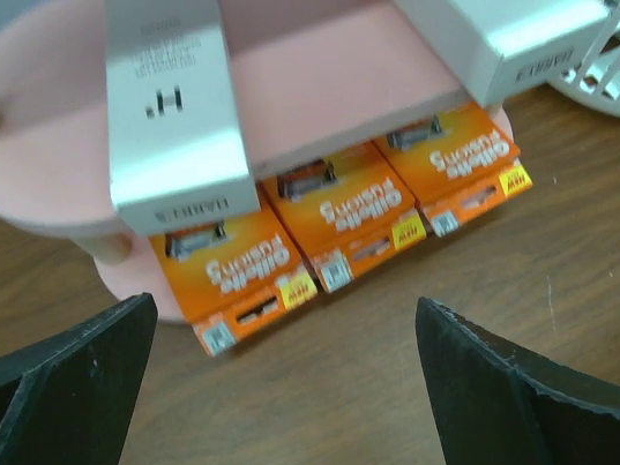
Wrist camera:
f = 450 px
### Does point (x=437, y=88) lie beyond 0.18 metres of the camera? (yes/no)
Yes.

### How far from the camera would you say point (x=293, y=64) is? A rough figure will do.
It's about 0.24 metres away.

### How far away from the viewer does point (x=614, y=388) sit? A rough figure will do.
0.08 metres, roughly.

